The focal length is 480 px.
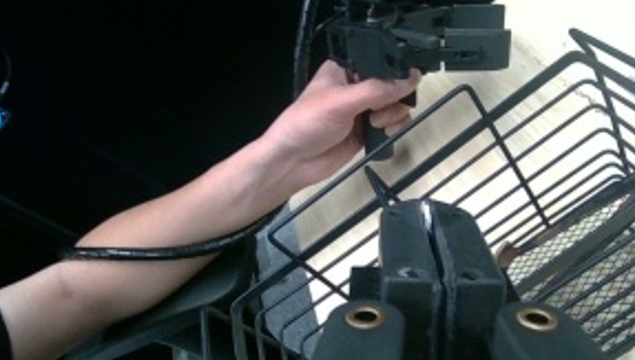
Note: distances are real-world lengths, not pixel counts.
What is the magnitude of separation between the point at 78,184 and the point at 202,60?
0.430 m

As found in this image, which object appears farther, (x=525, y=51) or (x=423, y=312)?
(x=525, y=51)

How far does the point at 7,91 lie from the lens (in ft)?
3.586

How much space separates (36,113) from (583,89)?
115.1 cm

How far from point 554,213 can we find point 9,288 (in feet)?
1.443

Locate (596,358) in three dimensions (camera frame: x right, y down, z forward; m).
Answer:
(0.036, 0.023, 0.057)

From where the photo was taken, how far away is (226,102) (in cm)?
117.8

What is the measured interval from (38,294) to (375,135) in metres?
0.313

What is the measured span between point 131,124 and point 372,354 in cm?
122.5

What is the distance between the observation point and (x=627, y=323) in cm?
21.9

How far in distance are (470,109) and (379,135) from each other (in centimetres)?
9.2

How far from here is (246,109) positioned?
1197mm

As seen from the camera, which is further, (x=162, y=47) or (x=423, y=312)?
(x=162, y=47)

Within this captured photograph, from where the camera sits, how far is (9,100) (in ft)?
3.625

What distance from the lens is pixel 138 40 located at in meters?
1.052

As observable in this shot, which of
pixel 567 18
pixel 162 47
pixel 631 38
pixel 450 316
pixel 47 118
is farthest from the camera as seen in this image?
pixel 47 118

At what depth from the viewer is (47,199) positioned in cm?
115.7

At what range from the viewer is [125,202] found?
50.76 inches

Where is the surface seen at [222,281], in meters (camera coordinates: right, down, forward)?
(-0.081, 0.088, 0.424)

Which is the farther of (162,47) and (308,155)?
(162,47)

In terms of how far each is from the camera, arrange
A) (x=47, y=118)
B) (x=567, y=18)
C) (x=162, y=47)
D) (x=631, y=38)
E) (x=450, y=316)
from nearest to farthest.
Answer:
1. (x=450, y=316)
2. (x=631, y=38)
3. (x=567, y=18)
4. (x=162, y=47)
5. (x=47, y=118)

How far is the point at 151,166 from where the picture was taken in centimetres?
128.8

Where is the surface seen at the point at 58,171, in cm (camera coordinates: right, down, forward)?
(-58.7, -1.8, 117.7)
